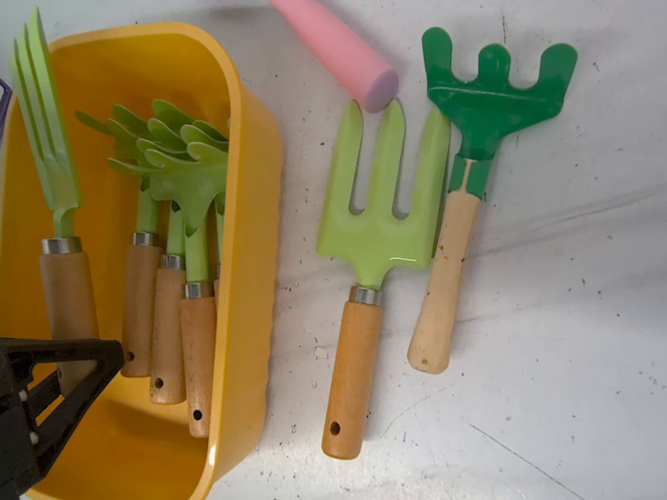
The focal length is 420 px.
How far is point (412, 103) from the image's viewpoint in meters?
0.250

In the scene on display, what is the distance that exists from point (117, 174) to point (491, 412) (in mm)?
276

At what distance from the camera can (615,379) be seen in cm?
18.9

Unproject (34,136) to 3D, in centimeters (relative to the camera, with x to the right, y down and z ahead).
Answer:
(-15.0, -5.3, 24.6)

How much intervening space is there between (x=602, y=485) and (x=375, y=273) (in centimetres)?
15.4

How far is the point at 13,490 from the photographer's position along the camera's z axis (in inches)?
6.93

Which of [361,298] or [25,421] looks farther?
[361,298]

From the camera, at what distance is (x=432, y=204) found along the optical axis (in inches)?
9.06

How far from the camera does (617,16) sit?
20.9 cm

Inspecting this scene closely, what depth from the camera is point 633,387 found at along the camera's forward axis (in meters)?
0.186

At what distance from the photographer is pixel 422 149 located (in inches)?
9.45

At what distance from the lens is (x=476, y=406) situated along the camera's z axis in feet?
0.708

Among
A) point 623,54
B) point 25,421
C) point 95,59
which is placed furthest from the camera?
point 95,59

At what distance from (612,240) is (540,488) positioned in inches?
4.89

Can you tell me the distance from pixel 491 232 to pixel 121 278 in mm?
249

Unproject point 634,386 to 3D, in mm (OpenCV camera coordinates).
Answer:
(148, 62, 185)

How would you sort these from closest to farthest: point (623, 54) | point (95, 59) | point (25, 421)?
point (25, 421)
point (623, 54)
point (95, 59)

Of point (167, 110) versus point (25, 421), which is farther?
point (167, 110)

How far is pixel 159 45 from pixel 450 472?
0.873ft

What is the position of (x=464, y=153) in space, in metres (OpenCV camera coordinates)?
(0.070, -0.047, 0.221)

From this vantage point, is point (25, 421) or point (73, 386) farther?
point (73, 386)

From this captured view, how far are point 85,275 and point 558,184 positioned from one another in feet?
0.840

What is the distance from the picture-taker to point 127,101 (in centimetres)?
30.0
